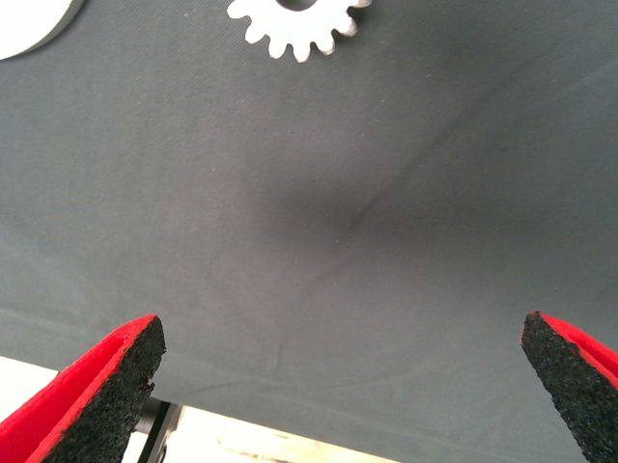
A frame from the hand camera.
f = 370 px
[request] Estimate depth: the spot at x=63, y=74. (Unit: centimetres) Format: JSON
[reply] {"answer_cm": 13.2}
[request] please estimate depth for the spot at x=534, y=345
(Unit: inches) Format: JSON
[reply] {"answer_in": 3.6}
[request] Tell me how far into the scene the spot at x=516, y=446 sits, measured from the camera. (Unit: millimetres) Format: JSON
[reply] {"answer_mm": 266}
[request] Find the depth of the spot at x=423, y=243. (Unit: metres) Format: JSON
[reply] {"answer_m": 0.171}
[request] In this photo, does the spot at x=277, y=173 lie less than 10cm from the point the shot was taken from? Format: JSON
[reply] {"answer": false}
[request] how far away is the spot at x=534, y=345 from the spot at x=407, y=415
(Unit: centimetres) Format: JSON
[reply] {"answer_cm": 18.3}
